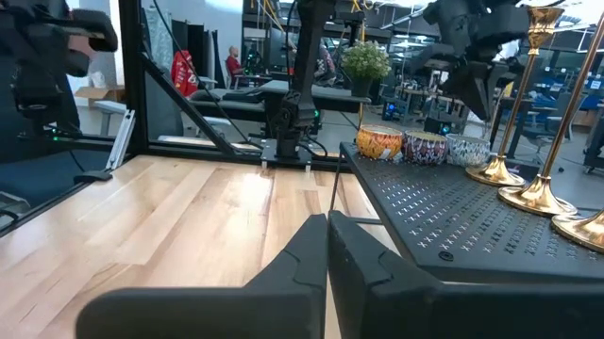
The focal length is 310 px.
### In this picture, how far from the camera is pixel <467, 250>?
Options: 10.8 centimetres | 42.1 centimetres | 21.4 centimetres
21.4 centimetres

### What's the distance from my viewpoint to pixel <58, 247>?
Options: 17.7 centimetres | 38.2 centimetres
38.2 centimetres

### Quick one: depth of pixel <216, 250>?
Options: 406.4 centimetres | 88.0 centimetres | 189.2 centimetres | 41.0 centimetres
41.0 centimetres

